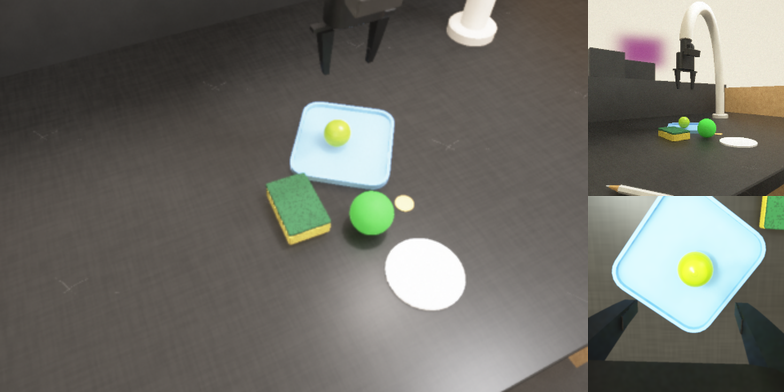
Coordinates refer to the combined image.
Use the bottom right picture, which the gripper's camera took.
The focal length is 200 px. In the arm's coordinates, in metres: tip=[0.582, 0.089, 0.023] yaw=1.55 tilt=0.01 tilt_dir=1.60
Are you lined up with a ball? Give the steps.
Ball: at (695, 269)
Spot straight below the gripper: (694, 267)
Error right in the image ≈ 0.000 m
Error up in the image ≈ -0.002 m
Image right, in the arm's axes = (cos(yaw), sin(yaw)) = (cos(1.55), sin(1.55)) = (0.021, 1.000)
Image up, in the arm's axes = (-sin(yaw), cos(yaw)) = (-1.000, 0.021)
Move = error right · image right + error up · image up = 0.000 · (0.021, 1.000) + (-0.002) · (-1.000, 0.021) = (0.002, 0.000) m
Goal = tip + move = (0.582, 0.089) + (0.002, 0.000) = (0.584, 0.089) m
Distance to move = √(0.002² + 0.000²) = 0.002 m
Lined up (within 0.02 m)? 0.002 < 0.02, so yes
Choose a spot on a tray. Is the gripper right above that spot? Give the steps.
Tray: at (679, 234)
Spot straight below the gripper: (694, 267)
Error right in the image ≈ -0.022 m
Error up in the image ≈ 0.033 m
Image right, in the arm's axes = (cos(yaw), sin(yaw)) = (cos(1.55), sin(1.55)) = (0.021, 1.000)
Image up, in the arm's axes = (-sin(yaw), cos(yaw)) = (-1.000, 0.021)
Move = error right · image right + error up · image up = -0.022 · (0.021, 1.000) + 0.033 · (-1.000, 0.021) = (-0.033, -0.021) m
Goal = tip + move = (0.582, 0.089) + (-0.033, -0.021) = (0.549, 0.068) m
Distance to move = √((-0.033)² + (-0.021)²) = 0.039 m
Lined up (within 0.02 m)? 0.039 ≥ 0.02, so no
